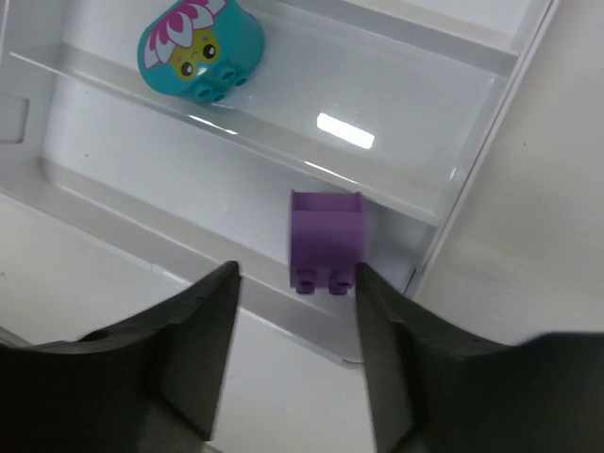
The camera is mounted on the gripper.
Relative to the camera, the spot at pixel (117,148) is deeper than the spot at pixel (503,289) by 4 cm.
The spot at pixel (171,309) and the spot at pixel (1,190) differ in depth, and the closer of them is the spot at pixel (171,309).
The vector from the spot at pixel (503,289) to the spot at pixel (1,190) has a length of 30 cm.
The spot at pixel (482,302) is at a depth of 21 cm.
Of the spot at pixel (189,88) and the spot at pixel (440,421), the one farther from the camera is the spot at pixel (189,88).
